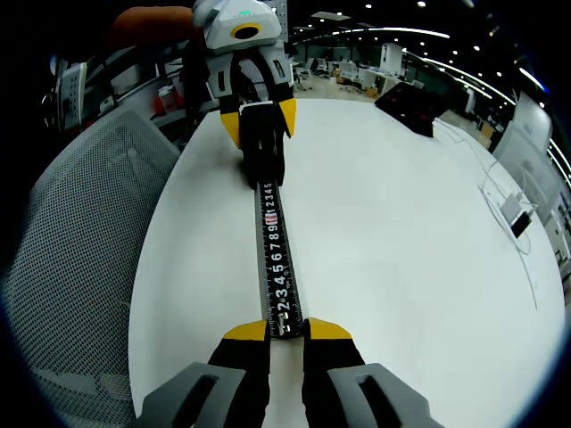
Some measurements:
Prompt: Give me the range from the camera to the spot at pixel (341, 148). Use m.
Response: 0.254 m

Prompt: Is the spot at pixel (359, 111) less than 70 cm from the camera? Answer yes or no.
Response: yes

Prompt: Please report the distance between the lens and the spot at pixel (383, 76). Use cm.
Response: 241.1 cm

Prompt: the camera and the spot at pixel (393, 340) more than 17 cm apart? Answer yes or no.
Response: no

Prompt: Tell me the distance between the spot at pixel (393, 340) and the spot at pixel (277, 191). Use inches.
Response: 7.1 in

